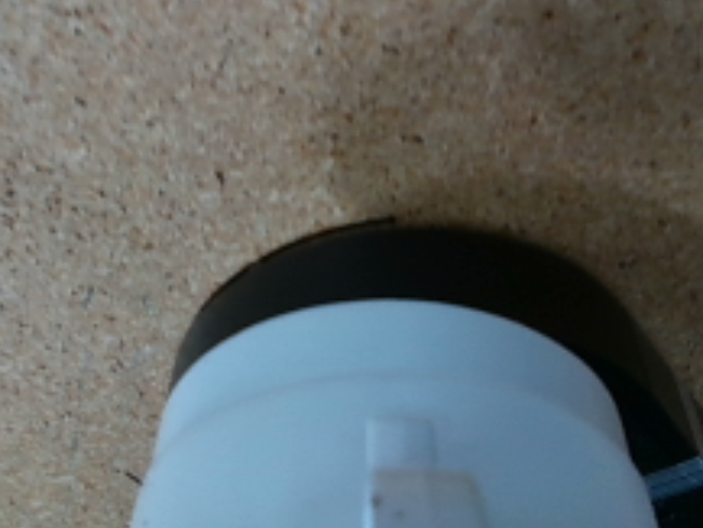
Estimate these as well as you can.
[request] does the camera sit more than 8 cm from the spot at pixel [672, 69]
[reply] yes
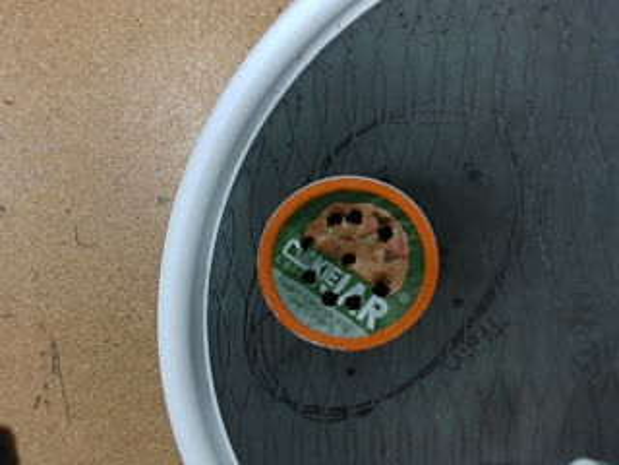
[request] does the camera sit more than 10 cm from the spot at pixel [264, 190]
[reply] yes
